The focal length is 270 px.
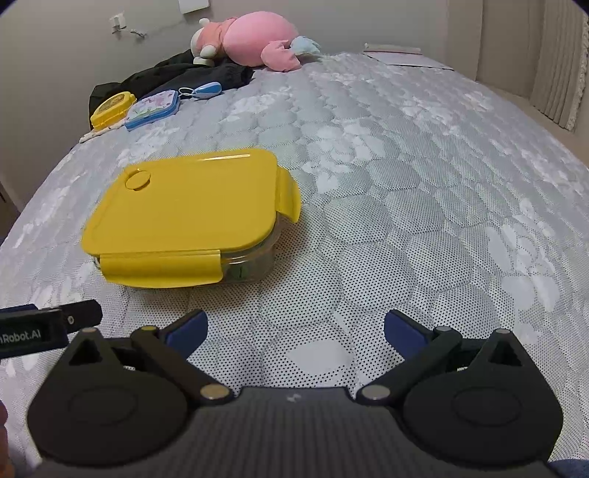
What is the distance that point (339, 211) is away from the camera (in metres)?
0.297

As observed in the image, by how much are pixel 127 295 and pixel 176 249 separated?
113 millimetres

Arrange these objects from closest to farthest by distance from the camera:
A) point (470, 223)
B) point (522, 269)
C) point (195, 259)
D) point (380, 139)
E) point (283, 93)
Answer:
point (195, 259), point (522, 269), point (470, 223), point (380, 139), point (283, 93)

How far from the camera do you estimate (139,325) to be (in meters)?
0.225

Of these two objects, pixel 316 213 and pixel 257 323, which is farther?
pixel 316 213

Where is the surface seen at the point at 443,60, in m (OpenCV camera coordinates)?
(0.716, -0.907, 0.941)

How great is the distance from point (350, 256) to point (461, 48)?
1.384m

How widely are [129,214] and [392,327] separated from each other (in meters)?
0.243

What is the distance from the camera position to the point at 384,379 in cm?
6.1

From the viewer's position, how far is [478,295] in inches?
8.25

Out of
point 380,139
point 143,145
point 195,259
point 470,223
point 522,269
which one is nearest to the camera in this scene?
point 195,259

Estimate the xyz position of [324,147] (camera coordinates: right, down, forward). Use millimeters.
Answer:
(46, -151, 388)

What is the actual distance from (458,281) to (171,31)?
1.363 metres

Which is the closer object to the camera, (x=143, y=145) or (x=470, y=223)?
(x=470, y=223)

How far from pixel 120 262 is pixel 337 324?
18.7cm

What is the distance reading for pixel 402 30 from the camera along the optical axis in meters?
0.867

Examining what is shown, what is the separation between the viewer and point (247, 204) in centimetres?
22.4

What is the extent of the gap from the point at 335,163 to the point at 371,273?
0.603 feet

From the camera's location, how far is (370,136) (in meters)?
0.403

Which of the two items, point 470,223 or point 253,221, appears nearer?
point 253,221

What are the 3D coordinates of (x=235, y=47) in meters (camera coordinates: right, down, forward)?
(-0.196, -0.676, 0.722)

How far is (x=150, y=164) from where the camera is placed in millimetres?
282

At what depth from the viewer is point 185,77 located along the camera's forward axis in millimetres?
647
